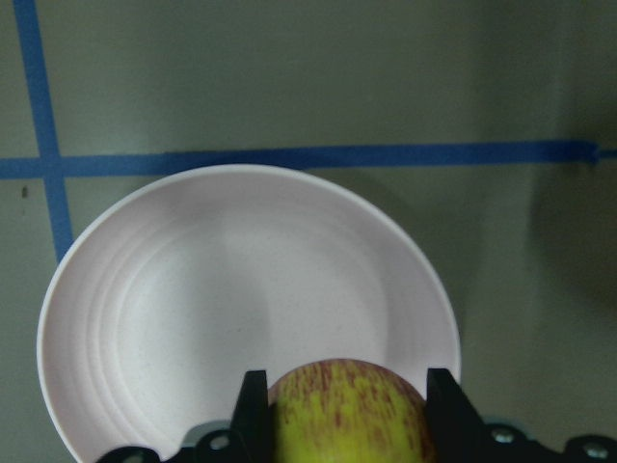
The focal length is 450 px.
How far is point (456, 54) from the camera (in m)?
0.20
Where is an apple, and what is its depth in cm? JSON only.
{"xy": [341, 410], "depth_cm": 12.6}
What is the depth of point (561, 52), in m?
0.20
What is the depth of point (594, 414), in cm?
24.2
